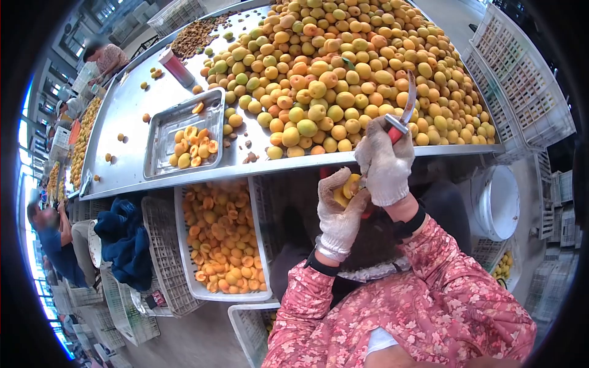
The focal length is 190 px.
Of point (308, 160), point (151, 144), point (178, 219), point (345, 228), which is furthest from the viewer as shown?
point (178, 219)

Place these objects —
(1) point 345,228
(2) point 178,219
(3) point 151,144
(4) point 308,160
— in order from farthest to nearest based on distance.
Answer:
(2) point 178,219 > (3) point 151,144 > (4) point 308,160 > (1) point 345,228

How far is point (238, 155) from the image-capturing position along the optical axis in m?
0.503

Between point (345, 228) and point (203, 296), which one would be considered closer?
point (345, 228)

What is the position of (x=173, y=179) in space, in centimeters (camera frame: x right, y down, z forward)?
(-36.2, -1.1, 44.0)

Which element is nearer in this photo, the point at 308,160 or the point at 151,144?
the point at 308,160

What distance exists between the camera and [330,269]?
0.310 metres

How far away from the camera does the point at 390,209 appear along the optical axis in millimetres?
259

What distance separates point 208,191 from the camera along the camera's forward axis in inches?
25.96

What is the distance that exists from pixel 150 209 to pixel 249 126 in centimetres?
54.8

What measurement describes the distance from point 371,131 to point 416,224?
0.159m

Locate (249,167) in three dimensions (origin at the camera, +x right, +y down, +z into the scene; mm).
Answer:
(-121, -37, 424)

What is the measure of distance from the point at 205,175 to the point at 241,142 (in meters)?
0.140

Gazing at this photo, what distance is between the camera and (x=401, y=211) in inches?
9.74

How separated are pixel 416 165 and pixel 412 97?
0.764 meters

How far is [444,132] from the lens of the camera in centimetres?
41.4

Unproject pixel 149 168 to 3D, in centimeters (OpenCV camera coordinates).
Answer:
(-54.1, -5.4, 50.1)

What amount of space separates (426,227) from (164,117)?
81.0cm

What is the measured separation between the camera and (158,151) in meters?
0.521

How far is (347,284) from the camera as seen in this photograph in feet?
1.509

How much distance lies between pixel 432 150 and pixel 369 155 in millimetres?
289

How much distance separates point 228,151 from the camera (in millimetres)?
517
